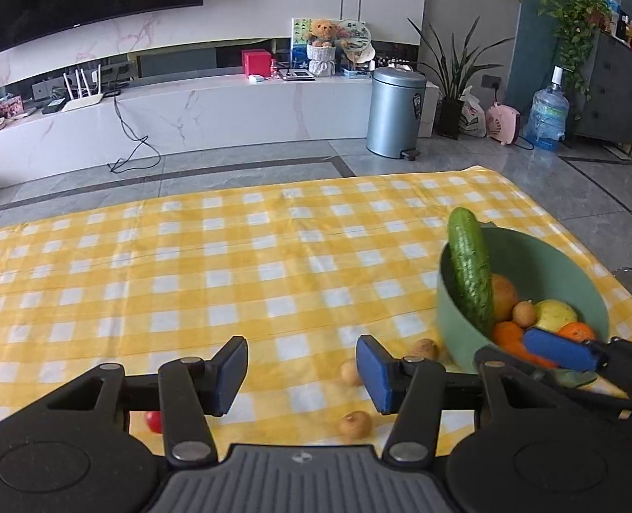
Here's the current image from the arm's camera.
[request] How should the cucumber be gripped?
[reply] Gently, around its middle
[request] What is the true 3D distance from the cucumber at [471, 272] to the grey bin at [396, 114] (meters)?
[reply] 1.396
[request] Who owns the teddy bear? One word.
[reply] Unknown
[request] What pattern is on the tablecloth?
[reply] It has a yellow and white checked pattern.
